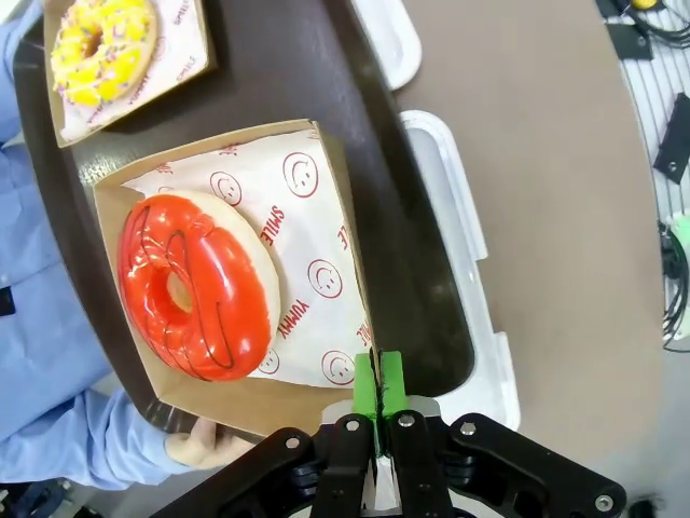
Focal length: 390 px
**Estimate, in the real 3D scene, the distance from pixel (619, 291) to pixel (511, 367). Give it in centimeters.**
Somewhere around 17.7 cm.

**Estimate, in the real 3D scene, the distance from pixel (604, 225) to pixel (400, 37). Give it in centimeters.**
Somewhere around 32.4 cm.

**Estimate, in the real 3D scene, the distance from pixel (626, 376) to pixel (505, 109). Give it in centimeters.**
Somewhere around 41.4 cm.

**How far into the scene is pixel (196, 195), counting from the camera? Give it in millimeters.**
The depth is 150 mm.

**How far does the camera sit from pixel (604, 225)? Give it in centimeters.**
Somewhere near 40.1 cm.

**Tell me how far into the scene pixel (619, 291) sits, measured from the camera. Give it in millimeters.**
It's roughly 420 mm from the lens.

